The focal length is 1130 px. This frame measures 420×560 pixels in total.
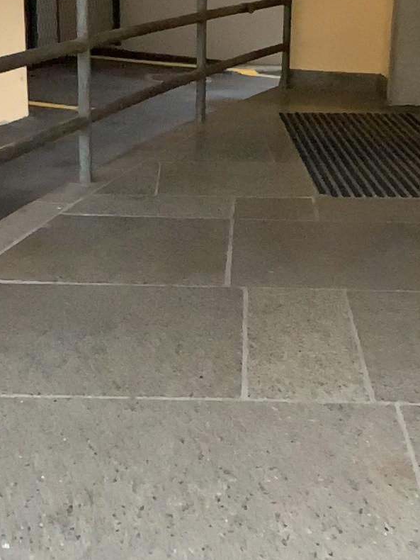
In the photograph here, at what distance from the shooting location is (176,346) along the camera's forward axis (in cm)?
233

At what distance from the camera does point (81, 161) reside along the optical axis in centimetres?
361

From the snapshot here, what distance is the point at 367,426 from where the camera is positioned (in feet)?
6.47

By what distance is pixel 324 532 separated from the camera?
5.35ft

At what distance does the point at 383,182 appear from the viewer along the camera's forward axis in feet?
12.6

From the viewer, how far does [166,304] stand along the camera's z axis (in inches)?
102

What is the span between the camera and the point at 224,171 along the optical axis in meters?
3.97

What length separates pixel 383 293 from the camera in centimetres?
268

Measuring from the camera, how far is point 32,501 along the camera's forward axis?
1.71 m
